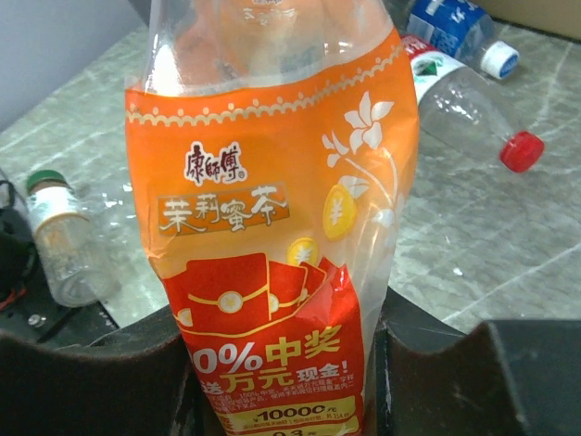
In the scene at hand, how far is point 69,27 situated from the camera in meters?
0.61

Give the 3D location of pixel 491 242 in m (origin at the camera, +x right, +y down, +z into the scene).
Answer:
(0.165, 0.020, 0.319)

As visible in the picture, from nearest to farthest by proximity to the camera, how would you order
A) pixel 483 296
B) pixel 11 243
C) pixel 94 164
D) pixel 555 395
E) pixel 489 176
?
pixel 555 395 → pixel 483 296 → pixel 489 176 → pixel 11 243 → pixel 94 164

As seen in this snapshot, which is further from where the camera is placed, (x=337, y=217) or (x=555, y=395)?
(x=337, y=217)

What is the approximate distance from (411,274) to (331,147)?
27.3 cm

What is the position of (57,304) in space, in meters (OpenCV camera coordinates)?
(-0.224, 0.084, 0.401)

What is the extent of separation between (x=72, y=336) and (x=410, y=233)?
326 mm

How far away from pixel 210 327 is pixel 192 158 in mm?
29

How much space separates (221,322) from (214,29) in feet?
0.17

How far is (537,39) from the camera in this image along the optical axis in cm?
41.4

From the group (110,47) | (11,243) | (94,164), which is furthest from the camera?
(110,47)

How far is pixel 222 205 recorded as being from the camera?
0.07 meters

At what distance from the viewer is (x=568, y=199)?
0.32 metres

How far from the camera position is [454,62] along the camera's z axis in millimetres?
359

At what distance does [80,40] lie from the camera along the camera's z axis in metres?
0.63

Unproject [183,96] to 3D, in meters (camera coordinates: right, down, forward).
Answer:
(-0.018, -0.020, 0.067)

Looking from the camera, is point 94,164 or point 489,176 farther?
point 94,164

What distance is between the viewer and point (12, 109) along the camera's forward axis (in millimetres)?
623

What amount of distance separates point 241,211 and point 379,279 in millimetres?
35

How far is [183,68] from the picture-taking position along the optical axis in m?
0.07

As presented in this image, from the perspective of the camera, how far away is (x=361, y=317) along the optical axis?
81 mm

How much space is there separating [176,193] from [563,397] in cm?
5.8

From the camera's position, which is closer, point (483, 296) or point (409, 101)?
point (409, 101)
